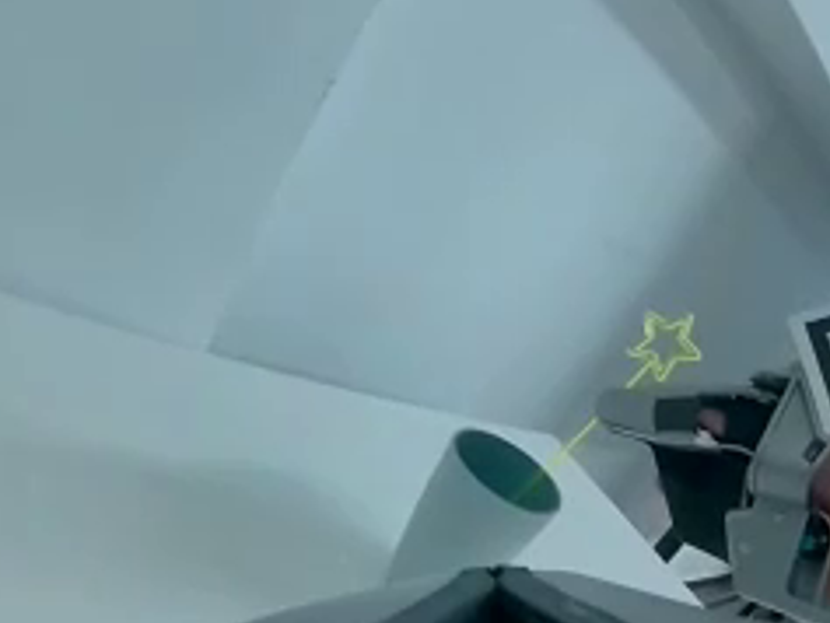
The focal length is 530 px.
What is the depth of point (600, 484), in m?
1.268
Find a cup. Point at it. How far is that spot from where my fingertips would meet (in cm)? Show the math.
Where the fingertips would meet: at (520, 560), depth ≈ 11.0 cm
Cup: at (478, 505), depth ≈ 29.0 cm
Ahead = object depth - fingertip depth = 29.0 - 11.0 = 18.0 cm
Right of the fingertips ≈ -1.2 cm
Down from the fingertips ≈ 5.4 cm
Distance = √(ahead² + right² + down²) = √(18.0² + (-1.2)² + 5.4²) = 18.8 cm
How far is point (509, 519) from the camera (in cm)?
29.1
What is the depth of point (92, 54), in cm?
30.9
